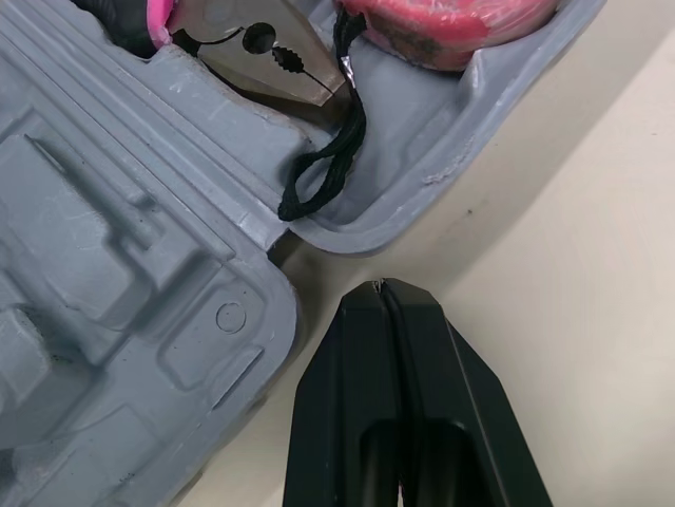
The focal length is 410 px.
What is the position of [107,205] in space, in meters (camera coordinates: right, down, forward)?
(-0.064, -0.014, 0.116)

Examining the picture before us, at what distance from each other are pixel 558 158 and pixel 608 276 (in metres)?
0.030

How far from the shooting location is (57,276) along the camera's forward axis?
111 mm

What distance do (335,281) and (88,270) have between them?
0.064 meters

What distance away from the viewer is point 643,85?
10.0 cm

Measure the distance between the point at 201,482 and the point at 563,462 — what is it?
0.275 feet

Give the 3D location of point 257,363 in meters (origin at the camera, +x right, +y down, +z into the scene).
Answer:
(-0.019, 0.025, 0.097)

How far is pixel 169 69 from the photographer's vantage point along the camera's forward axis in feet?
0.380

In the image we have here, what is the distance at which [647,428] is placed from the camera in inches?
3.43

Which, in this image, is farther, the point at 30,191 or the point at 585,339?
the point at 30,191

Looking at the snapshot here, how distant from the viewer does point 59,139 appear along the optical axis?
0.124 metres

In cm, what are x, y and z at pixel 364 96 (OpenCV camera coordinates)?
(0.6, -4.3, 11.2)

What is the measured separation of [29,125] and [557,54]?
0.149 m

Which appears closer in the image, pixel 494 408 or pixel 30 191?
pixel 494 408

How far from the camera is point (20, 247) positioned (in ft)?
0.391

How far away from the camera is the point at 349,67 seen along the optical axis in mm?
109

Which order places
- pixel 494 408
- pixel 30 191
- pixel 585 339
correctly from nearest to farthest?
pixel 494 408 < pixel 585 339 < pixel 30 191

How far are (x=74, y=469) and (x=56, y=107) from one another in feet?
0.329

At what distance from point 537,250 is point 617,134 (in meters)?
0.034

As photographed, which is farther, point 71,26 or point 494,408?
point 71,26

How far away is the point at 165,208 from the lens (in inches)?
4.34

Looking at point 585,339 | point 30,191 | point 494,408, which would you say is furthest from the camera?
point 30,191

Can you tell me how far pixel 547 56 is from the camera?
9.6 centimetres
